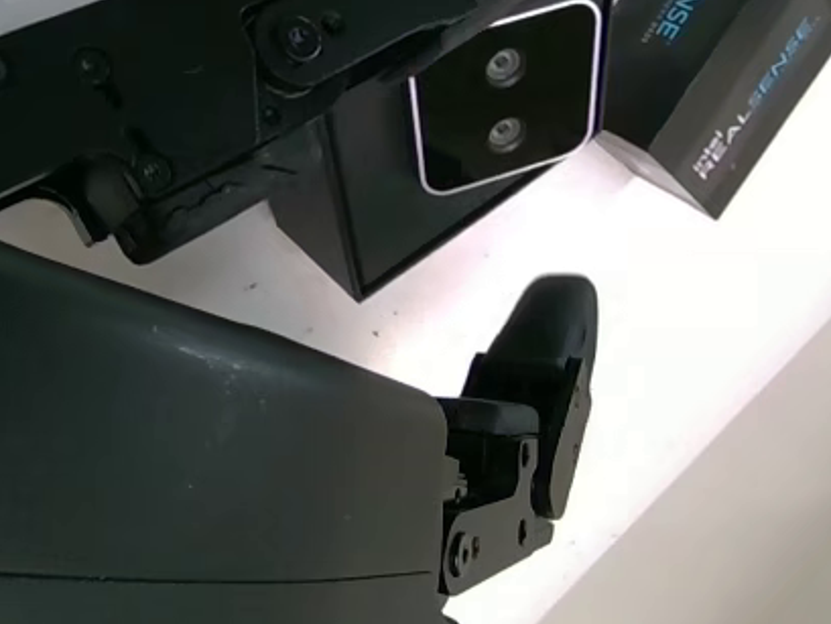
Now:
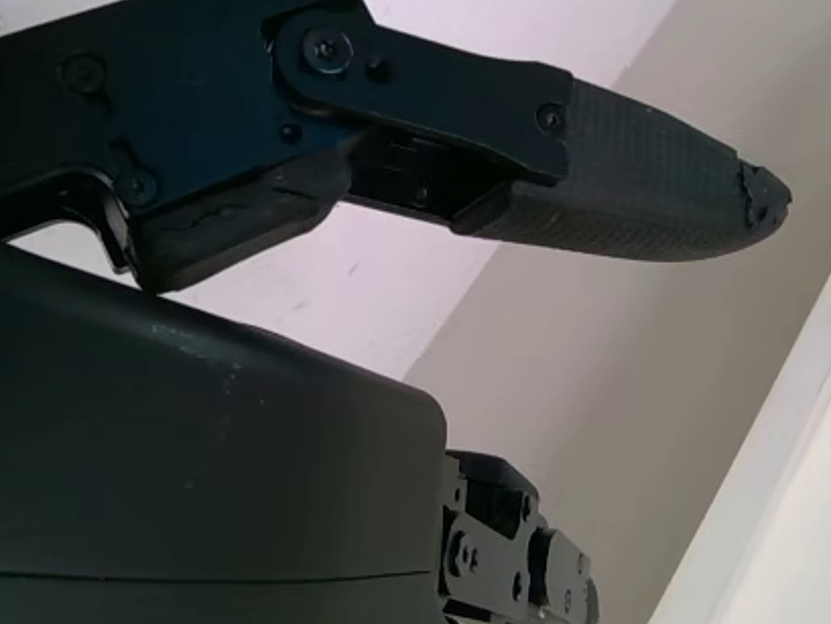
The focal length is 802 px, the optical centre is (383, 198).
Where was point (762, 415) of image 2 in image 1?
out of view
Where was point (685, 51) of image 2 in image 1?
[818, 333]
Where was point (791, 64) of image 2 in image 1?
out of view
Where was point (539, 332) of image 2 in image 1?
out of view
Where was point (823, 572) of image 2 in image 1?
out of view
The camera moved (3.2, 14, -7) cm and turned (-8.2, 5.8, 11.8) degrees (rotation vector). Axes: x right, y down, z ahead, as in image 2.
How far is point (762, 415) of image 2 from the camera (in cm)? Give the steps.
Same point in image 1: out of view, so can't triangulate
Depth ≈ 77.1 cm
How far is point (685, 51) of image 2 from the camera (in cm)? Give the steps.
Same point in image 1: (818, 333)
Lens distortion: small
With the camera's turn undone = (818, 333) rotated by (8.2, -5.8, -11.8) degrees = (722, 136)
Parallax in y = 136 − 51 = 85 px
Pixels from centre = 136 − 198 = -62 px
Depth = (focal length × move down − pixels from centre × move ahead) ÷ parallax = (802 × 14 − (-62) × (-7)) ÷ 85 = (11228 − 434) ÷ 85 = 10794 ÷ 85 = 127.0 cm
